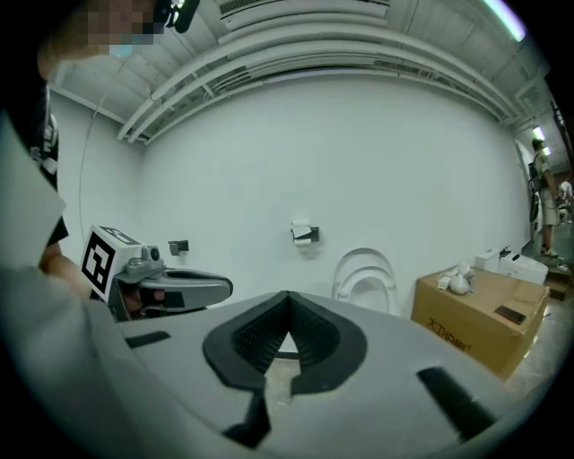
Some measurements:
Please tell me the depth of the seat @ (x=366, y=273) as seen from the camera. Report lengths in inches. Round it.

It's 22in away.

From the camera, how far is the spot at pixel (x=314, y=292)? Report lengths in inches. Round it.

Around 34in.

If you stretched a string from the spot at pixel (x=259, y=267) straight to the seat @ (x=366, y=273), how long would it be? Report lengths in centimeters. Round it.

It comes to 68cm.

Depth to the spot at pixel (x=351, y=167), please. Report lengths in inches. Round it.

I'd say 33in.

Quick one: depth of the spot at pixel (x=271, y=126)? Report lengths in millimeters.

Maybe 949mm.

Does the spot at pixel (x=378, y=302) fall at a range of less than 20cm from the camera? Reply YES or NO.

NO

